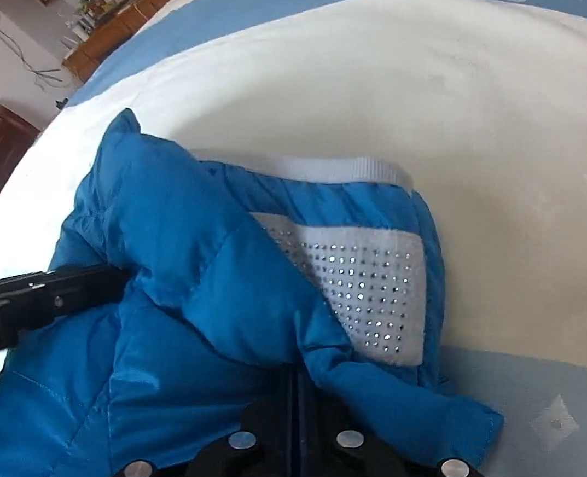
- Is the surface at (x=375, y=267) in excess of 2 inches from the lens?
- yes
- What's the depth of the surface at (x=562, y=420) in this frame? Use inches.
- It's about 3.5 inches away.
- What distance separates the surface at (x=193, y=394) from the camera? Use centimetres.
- It's about 10.9 centimetres away.
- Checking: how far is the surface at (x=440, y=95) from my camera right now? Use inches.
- Approximately 7.7 inches.
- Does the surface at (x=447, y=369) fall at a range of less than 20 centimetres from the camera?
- yes
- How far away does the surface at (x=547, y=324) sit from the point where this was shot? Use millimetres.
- About 111 millimetres from the camera.
